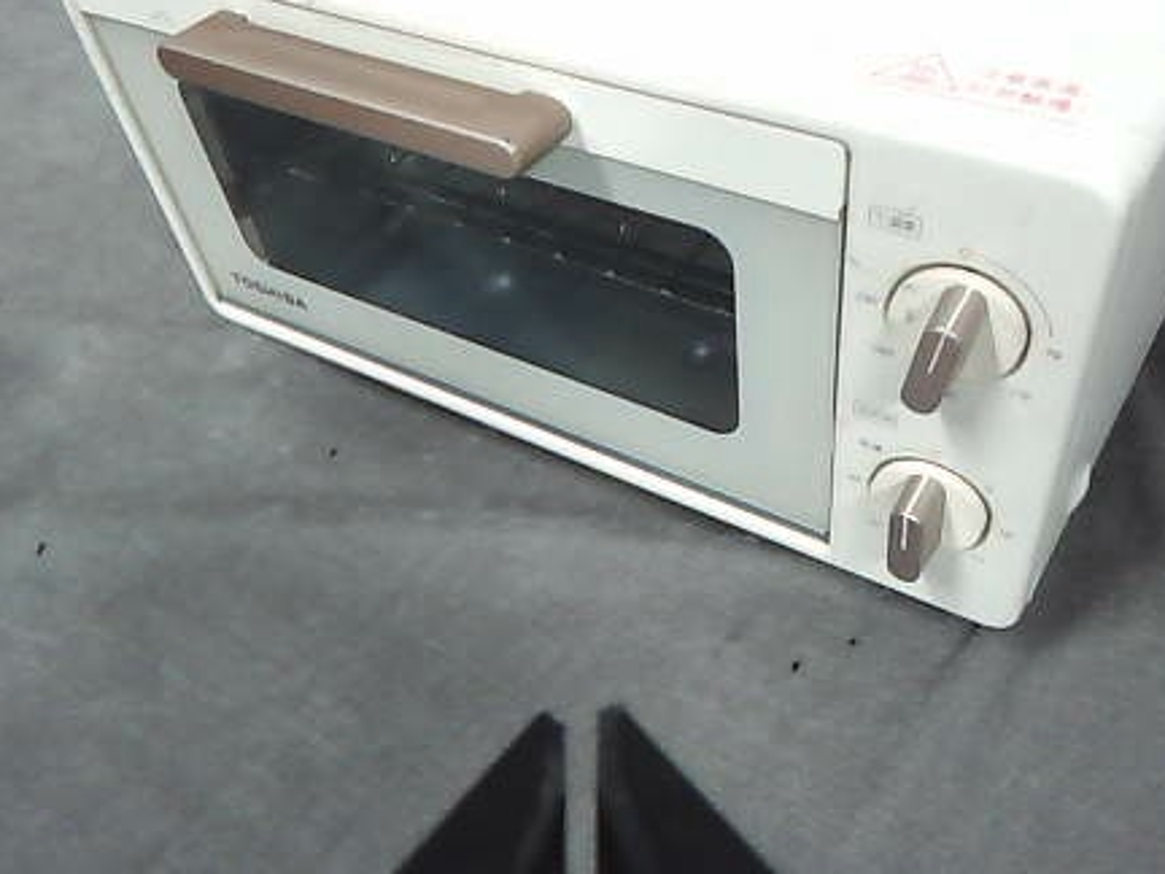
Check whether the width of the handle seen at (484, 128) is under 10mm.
No

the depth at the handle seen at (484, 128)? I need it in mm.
336mm

